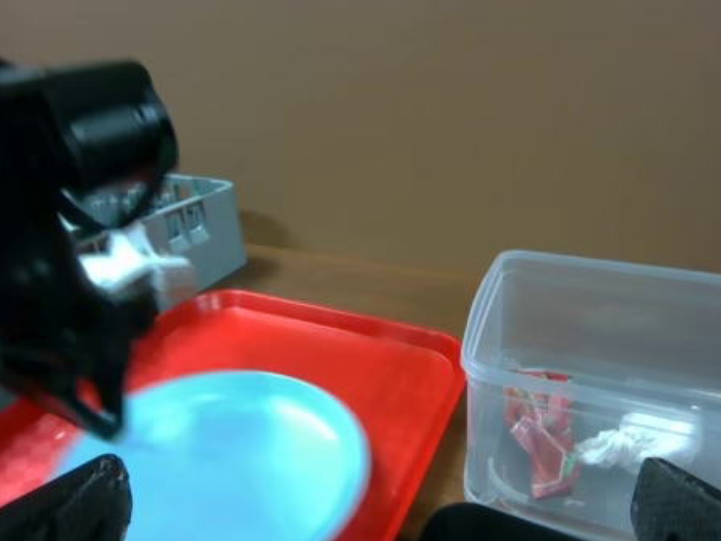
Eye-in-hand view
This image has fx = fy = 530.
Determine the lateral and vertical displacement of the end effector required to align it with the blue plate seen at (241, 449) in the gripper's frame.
The alignment correction needed for the blue plate seen at (241, 449) in the tool frame is 9.7 cm to the left and 17.7 cm down.
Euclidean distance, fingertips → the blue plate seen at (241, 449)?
From the fingertips, the distance to the blue plate comes to 28.9 cm.
